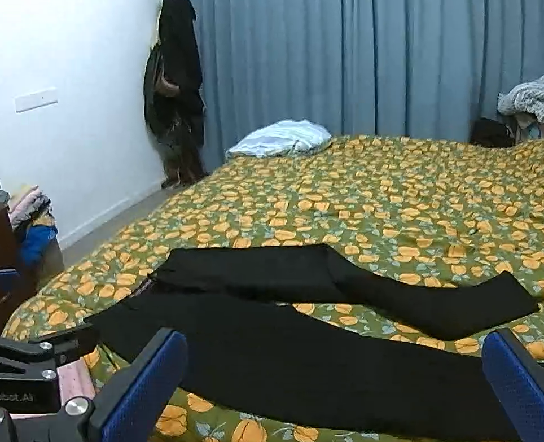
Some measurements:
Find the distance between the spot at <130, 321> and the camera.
It's roughly 58.0 cm from the lens.
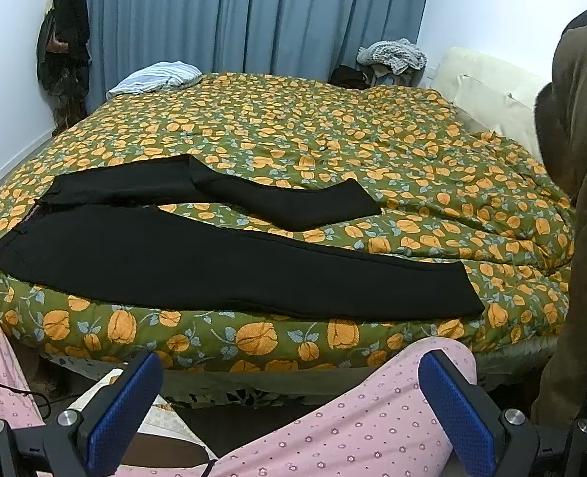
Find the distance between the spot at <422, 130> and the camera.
It's roughly 106.6 cm from the lens.
